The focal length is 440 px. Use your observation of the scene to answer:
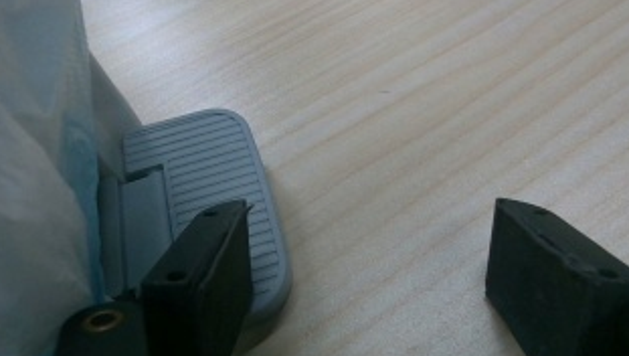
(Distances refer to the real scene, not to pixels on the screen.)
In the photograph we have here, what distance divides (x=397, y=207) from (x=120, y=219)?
0.08 meters

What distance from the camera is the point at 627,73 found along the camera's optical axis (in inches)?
5.40

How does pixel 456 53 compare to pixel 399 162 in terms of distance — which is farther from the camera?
pixel 456 53

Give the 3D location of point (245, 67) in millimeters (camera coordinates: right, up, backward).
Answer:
(-27, 44, -180)

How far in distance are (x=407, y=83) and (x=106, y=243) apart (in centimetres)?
10.8

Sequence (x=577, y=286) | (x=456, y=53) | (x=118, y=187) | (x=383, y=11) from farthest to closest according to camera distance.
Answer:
(x=383, y=11) → (x=456, y=53) → (x=118, y=187) → (x=577, y=286)

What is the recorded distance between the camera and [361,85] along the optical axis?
159 mm

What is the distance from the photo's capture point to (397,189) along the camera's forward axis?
0.426ft

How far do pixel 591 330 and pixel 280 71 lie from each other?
140 millimetres

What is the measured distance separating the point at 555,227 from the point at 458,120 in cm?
6.9

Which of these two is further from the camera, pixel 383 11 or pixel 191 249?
pixel 383 11

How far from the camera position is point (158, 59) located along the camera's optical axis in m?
0.20

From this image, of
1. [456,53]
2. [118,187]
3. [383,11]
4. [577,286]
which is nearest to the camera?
[577,286]

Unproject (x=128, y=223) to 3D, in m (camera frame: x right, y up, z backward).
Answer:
(-0.050, -0.012, -0.121)

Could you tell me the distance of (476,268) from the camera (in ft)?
0.36

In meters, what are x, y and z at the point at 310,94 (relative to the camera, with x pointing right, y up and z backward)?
(-0.001, 0.030, -0.162)

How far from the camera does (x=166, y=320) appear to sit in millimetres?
64

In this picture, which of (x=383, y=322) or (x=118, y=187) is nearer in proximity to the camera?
(x=383, y=322)

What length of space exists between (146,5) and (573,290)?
22.8 cm

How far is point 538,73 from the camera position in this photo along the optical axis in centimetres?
14.5

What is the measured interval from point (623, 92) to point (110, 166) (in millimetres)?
154

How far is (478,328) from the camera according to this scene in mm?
101

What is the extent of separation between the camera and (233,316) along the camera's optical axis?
0.08m
